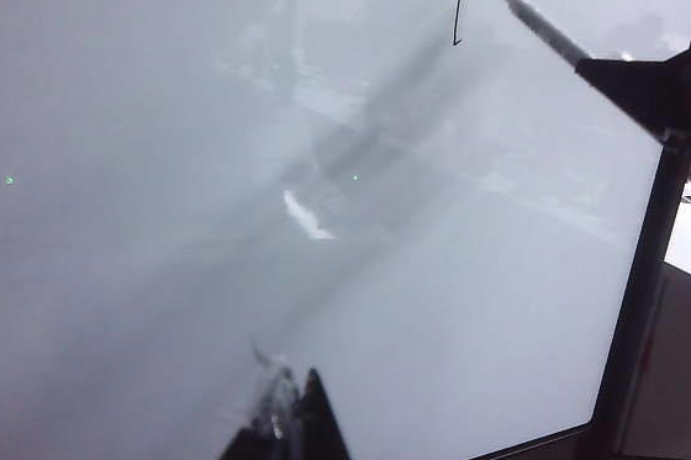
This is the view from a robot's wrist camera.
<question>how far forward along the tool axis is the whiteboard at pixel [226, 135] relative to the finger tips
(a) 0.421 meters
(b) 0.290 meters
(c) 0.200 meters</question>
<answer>(b)</answer>
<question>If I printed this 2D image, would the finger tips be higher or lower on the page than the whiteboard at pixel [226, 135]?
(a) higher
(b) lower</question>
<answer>(b)</answer>
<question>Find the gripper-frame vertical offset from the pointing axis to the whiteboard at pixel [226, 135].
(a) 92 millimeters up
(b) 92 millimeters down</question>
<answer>(b)</answer>
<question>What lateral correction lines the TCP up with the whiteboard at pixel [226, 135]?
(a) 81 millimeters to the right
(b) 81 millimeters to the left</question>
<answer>(b)</answer>
